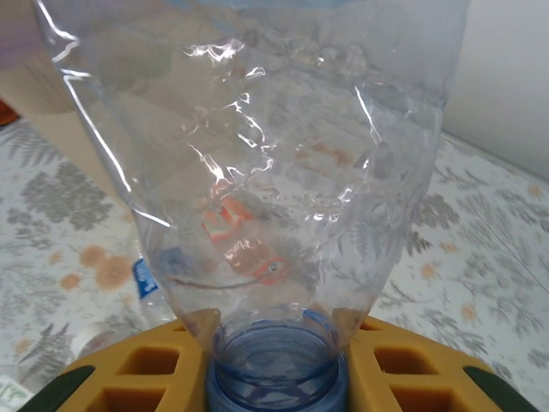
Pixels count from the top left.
Question: Depth order question: does point x=402, y=304 come after point x=462, y=153 going away from the camera? Yes or no?
Answer: no

Question: Which is closer: point x=344, y=354, point x=426, y=278?
Answer: point x=344, y=354

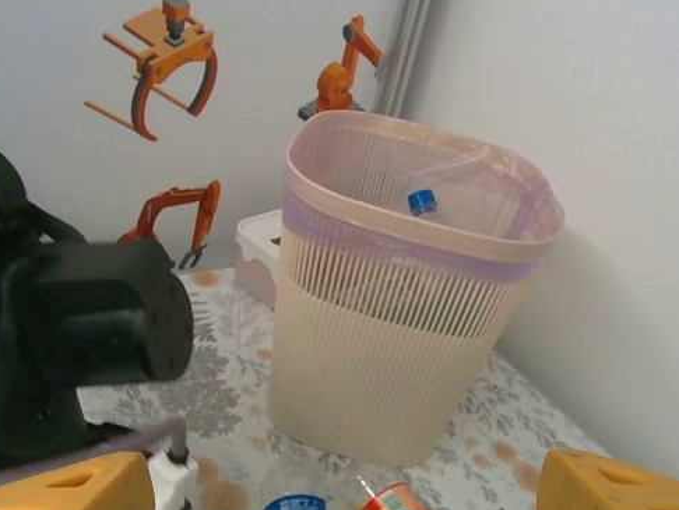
Question: Depth order question: does the bin at x=397, y=322 come after point x=671, y=27 going away from the camera? Yes or no?
Answer: no

Question: Which is closer: point x=672, y=275, point x=499, y=132?
Answer: point x=672, y=275

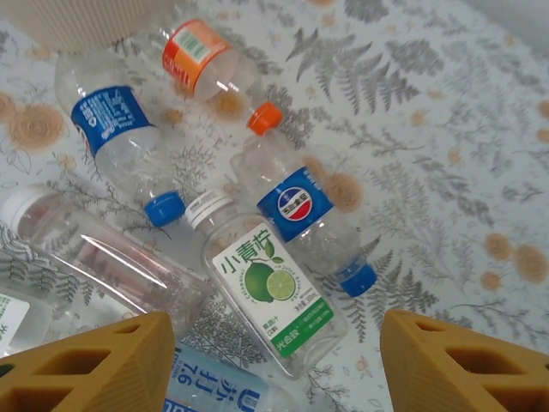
Question: Which is closer: point x=454, y=153, the lime-label bottle at x=270, y=296?
Answer: the lime-label bottle at x=270, y=296

